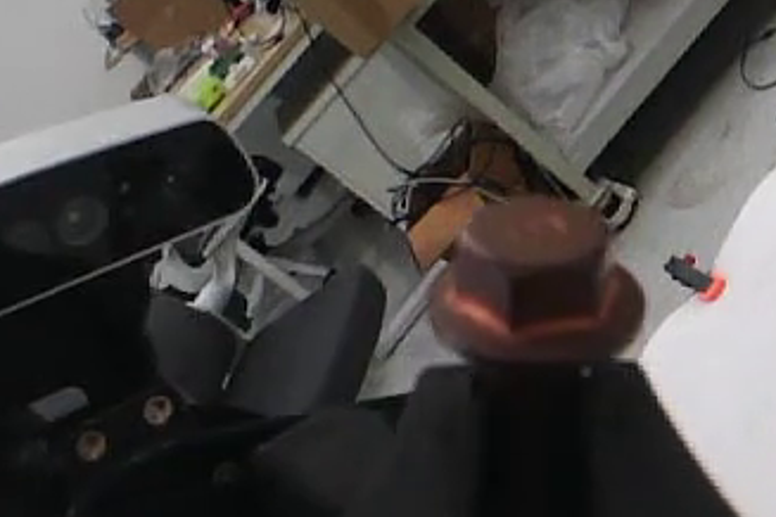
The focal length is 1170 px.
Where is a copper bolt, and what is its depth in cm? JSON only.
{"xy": [535, 290], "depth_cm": 10.5}
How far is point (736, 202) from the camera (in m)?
2.265
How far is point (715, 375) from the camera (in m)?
0.652
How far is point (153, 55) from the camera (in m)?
4.035
